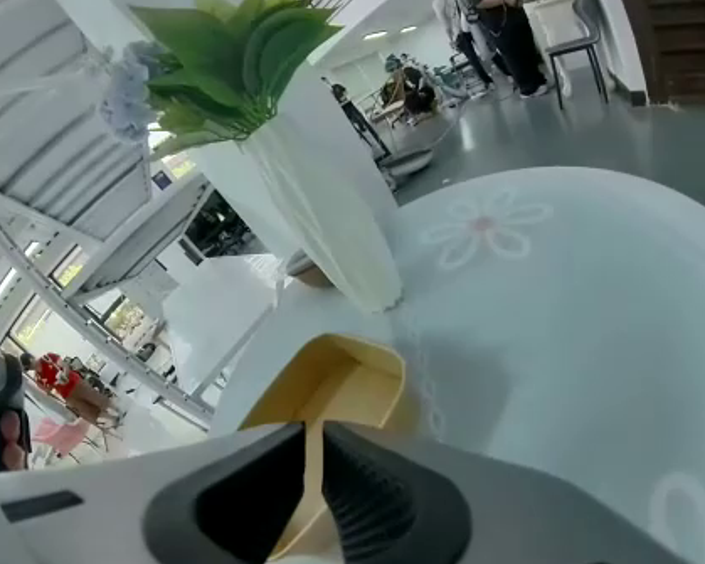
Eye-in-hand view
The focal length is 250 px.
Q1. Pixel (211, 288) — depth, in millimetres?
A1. roughly 1233 millimetres

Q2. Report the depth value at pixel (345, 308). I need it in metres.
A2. roughly 0.323 metres

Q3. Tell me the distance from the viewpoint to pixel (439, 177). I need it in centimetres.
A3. roughly 169.0 centimetres

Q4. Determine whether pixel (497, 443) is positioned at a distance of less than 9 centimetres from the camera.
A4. no

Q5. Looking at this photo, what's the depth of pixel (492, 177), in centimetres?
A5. roughly 35.8 centimetres

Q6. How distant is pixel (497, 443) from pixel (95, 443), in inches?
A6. roughly 180.1 inches

